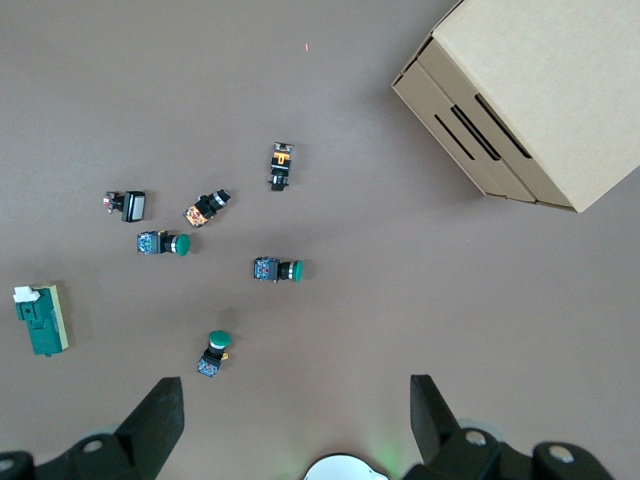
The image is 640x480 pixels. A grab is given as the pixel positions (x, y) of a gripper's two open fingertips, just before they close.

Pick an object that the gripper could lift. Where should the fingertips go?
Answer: [[166, 225], [167, 257]]

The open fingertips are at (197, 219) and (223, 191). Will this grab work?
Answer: No

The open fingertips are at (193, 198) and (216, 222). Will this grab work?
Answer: Yes

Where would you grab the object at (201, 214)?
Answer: [[199, 193], [221, 217]]

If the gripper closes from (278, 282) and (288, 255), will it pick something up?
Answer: Yes

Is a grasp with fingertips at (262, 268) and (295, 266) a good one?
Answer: No

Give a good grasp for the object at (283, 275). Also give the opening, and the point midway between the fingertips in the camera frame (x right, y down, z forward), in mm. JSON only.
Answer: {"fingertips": [[278, 283], [279, 251]], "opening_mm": 56, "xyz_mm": [-75, 45, 668]}

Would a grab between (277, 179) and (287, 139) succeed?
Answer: No

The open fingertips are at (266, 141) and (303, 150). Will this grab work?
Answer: Yes

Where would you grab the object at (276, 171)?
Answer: [[267, 165], [296, 169]]

